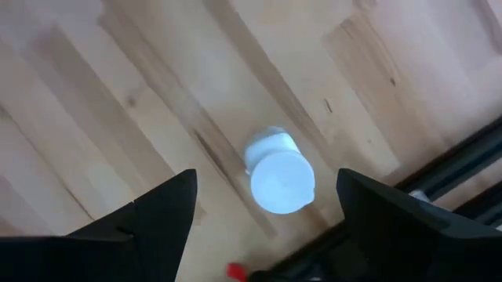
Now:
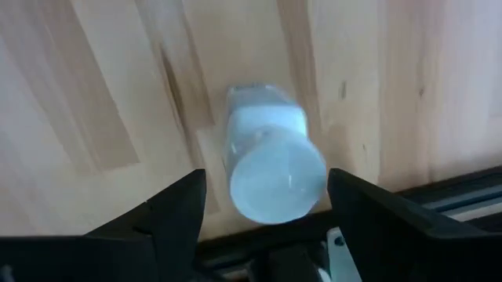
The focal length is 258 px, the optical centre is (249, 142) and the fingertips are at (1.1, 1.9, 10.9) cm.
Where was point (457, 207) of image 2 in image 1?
[485, 159]
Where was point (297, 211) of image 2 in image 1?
[303, 196]
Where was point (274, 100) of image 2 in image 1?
[269, 133]
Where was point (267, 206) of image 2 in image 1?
[281, 199]
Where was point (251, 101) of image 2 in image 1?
[254, 140]
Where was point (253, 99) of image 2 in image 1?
[256, 138]
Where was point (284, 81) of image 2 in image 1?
[281, 119]
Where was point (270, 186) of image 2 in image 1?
[277, 185]
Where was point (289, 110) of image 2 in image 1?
[278, 136]
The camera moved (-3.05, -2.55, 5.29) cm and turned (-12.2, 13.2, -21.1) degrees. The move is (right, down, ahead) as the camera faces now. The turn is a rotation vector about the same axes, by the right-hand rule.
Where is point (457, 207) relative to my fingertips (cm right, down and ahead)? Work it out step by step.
Same point in image 1: (485, 159)
Lens distortion: small
Corrected for the turn = (485, 159) rotated by (12.2, -13.2, 21.1) degrees = (383, 167)
Shift in x = 383 - 457 = -74 px
Pixels from centre = 383 - 249 = 134 px
Depth = (focal length * move right - pixels from centre * move ahead) / shift = (258 * (-3.05) - 134 * 5.29) / (-74) = (-786.9 - 708.86) / (-74) = -1495.76 / (-74) = 20.2 cm
Right of the camera ≈ 16.6 cm
Down from the camera ≈ 5.3 cm
Offset = (right, down, depth) - fingertips = (16.6, 5.3, 20.2) - (1.1, 1.9, 10.9) = (15.5, 3.4, 9.3) cm
Is that point where the fingertips would close? no
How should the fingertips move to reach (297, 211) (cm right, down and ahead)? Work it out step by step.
Same point in image 1: (303, 196)
Lens distortion: small
Corrected for the turn = (303, 196) rotated by (12.2, -13.2, 21.1) degrees = (231, 145)
Shift in x = 231 - 297 = -66 px
Pixels from centre = 231 - 249 = -18 px
Depth = (focal length * move right - pixels from centre * move ahead) / shift = (258 * (-3.05) - (-18) * 5.29) / (-66) = (-786.9 - (-95.22)) / (-66) = -691.68 / (-66) = 10.5 cm
Right of the camera = (x - centre x) * depth / focal length = (297 - 249) * 10.5 / 258 = 2.0 cm
Down from the camera = (y - centre y) * depth / focal length = (211 - 142) * 10.5 / 258 = 2.8 cm
Offset = (right, down, depth) - fingertips = (2.0, 2.8, 10.5) - (1.1, 1.9, 10.9) = (0.9, 0.9, -0.4) cm
Is that point where the fingertips would close? yes
